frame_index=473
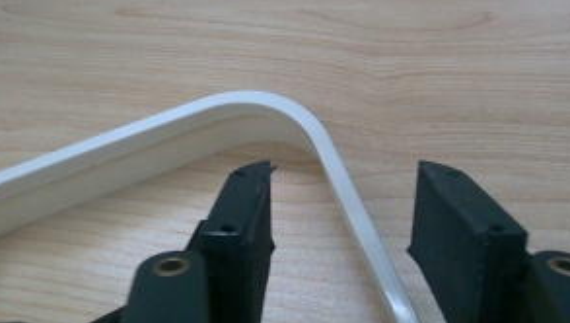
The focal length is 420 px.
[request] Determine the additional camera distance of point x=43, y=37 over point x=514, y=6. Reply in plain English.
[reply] Relative to the camera, point x=43, y=37 is deeper than point x=514, y=6 by 5.8 cm.
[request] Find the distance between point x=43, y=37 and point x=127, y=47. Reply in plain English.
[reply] Point x=43, y=37 and point x=127, y=47 are 6.2 cm apart.
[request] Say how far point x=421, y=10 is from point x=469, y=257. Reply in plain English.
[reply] The distance from point x=421, y=10 to point x=469, y=257 is 17.4 cm.
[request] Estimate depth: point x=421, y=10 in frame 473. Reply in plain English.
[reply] Point x=421, y=10 in frame 473 has a depth from the camera of 21.5 cm.
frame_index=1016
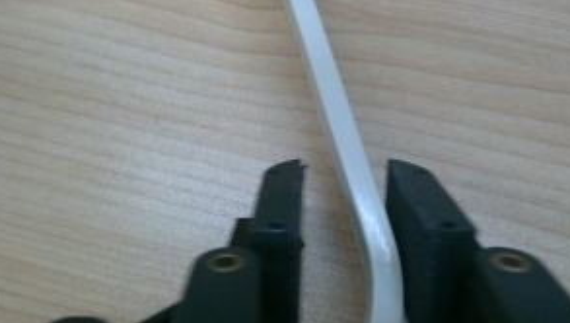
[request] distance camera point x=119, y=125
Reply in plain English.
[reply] The depth at point x=119, y=125 is 13.4 cm.
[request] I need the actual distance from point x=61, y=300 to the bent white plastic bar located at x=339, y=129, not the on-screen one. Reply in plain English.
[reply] As the crow flies, point x=61, y=300 to the bent white plastic bar located at x=339, y=129 is 8.8 cm.
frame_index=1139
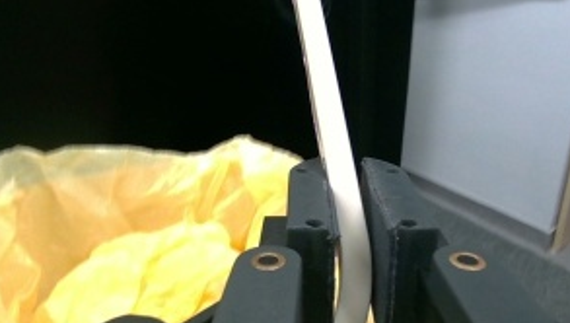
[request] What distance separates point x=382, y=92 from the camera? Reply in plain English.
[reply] From the lens, point x=382, y=92 is about 162.2 cm away.
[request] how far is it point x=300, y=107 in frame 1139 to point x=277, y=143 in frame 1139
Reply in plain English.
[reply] The real-world distance between point x=300, y=107 in frame 1139 and point x=277, y=143 in frame 1139 is approximately 17.6 cm.
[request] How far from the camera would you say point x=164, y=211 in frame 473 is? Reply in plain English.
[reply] The distance from the camera to point x=164, y=211 in frame 473 is 17.9 cm.
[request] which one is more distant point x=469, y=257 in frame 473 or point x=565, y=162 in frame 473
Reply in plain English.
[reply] As for point x=469, y=257 in frame 473 and point x=565, y=162 in frame 473, the farther away is point x=565, y=162 in frame 473.
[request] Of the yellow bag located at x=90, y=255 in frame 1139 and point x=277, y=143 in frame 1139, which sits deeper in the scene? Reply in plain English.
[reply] Between the yellow bag located at x=90, y=255 in frame 1139 and point x=277, y=143 in frame 1139, the one lying at greater depth is point x=277, y=143 in frame 1139.
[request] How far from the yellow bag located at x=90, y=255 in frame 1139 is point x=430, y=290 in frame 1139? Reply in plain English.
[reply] The 3D distance between point x=430, y=290 in frame 1139 and the yellow bag located at x=90, y=255 in frame 1139 comes to 20.5 cm.
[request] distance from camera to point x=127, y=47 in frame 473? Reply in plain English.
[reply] Point x=127, y=47 in frame 473 sits 24.2 cm from the camera.
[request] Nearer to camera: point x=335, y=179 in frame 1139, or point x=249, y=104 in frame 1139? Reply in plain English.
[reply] Between point x=335, y=179 in frame 1139 and point x=249, y=104 in frame 1139, the one more in the foreground is point x=335, y=179 in frame 1139.
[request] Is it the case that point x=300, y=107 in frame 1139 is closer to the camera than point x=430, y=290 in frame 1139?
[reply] nope
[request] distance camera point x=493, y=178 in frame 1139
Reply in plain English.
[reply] The distance between the camera and point x=493, y=178 in frame 1139 comes out to 162.1 cm.
